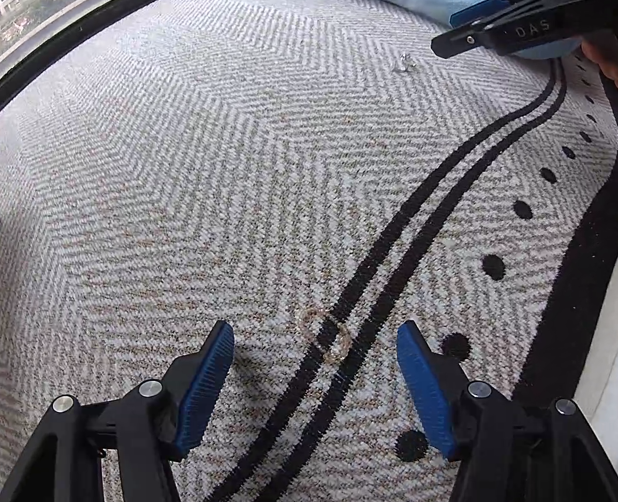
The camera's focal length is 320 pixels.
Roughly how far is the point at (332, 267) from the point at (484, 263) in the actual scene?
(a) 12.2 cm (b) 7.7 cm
b

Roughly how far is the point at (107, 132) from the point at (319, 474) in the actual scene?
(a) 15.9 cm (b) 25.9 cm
b

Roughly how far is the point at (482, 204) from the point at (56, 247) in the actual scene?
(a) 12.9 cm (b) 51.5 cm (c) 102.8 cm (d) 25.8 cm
d

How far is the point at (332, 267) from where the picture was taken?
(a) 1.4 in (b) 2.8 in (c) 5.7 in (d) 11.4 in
c

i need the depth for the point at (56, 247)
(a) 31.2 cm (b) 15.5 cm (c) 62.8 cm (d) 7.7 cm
b

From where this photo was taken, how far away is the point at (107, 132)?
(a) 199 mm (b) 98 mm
a

